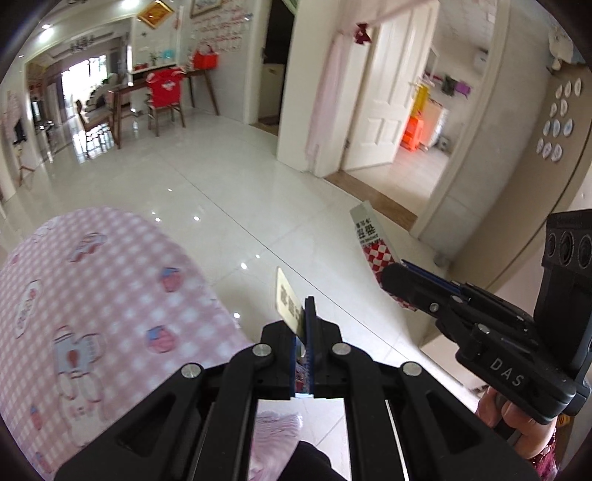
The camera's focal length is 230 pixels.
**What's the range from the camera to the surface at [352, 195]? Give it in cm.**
158.0 cm

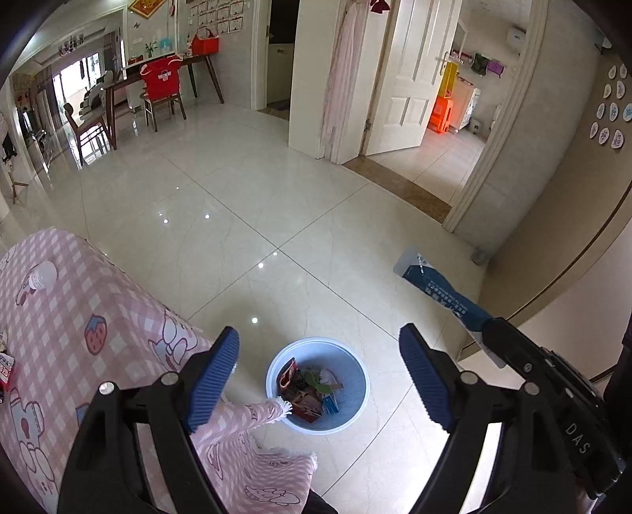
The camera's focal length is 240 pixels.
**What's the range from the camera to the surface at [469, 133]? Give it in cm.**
279.3 cm

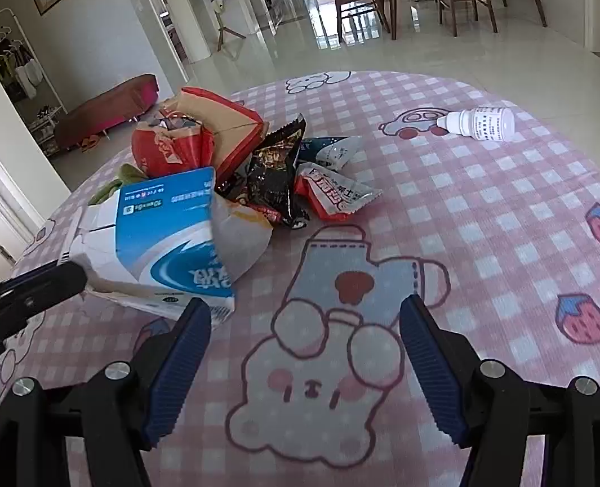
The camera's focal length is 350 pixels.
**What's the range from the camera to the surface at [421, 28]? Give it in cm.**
232.1 cm

